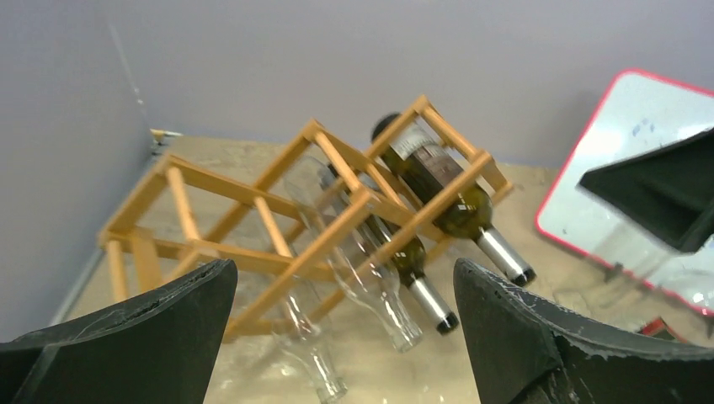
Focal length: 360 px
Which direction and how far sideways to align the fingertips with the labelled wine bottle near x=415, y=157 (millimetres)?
right by 77 mm
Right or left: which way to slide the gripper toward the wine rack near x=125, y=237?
left
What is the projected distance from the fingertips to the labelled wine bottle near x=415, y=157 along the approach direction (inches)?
11.1 in
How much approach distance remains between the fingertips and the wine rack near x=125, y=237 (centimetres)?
14.0 cm
